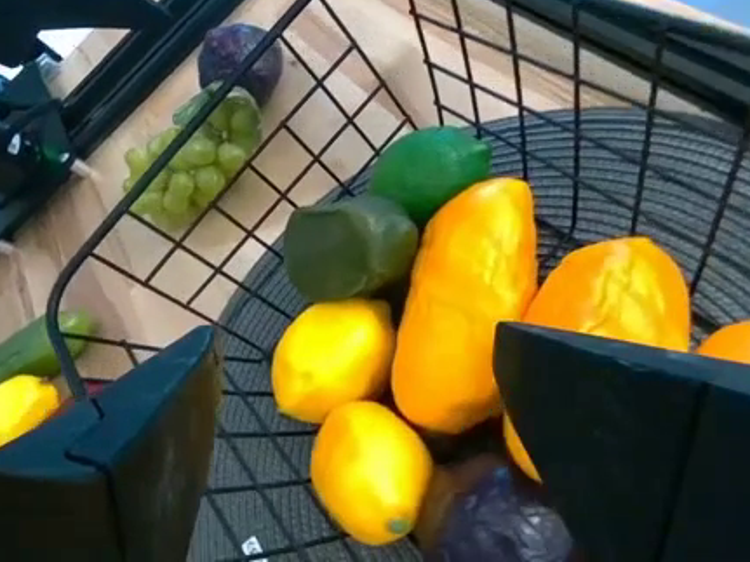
Query: If the produce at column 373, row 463 were moved to the other side of the cucumber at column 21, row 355, which way would it travel in the picture, left or right?
1. right
2. left
Result: 2
Query: Someone told to hand over the left one of the produce and the dark purple round fruit at column 230, row 42, as seen in this photo, gives the produce. Was that wrong?
1. no
2. yes
Result: 2
Query: Advising a photographer using on-camera flash on two matching objects: which risks being overexposed, the dark purple round fruit at column 230, row 42 or the produce?
1. the dark purple round fruit
2. the produce
Result: 2
Query: Suppose you skip the cucumber except when it is nearer the camera than the lemon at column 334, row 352. Do you skip the cucumber?
1. yes
2. no
Result: 1
Query: Copying the photo's arrangement of the dark purple round fruit at column 230, row 42 and the cucumber onto a shelf, which side would the cucumber occupy, right or left?
1. left
2. right
Result: 1
Query: Towing the dark purple round fruit at column 230, row 42 and the produce away from the lens together, is the produce the trailing one?
1. yes
2. no
Result: 1
